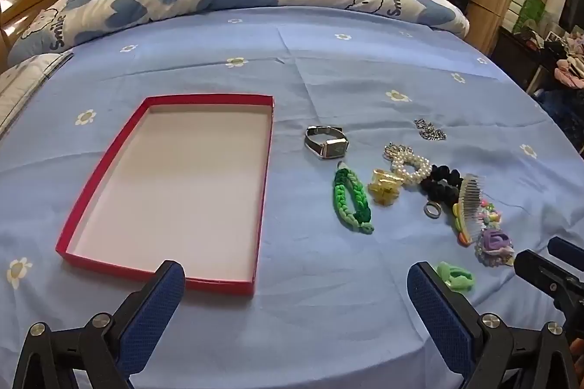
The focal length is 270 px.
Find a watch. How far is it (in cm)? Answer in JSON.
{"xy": [333, 147], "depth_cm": 34.0}
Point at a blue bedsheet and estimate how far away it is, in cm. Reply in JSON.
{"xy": [326, 367], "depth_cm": 17.4}
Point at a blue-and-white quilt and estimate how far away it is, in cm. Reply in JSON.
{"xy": [112, 6], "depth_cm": 57.0}
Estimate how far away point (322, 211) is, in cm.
28.6
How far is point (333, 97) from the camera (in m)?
0.439
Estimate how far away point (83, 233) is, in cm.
22.8
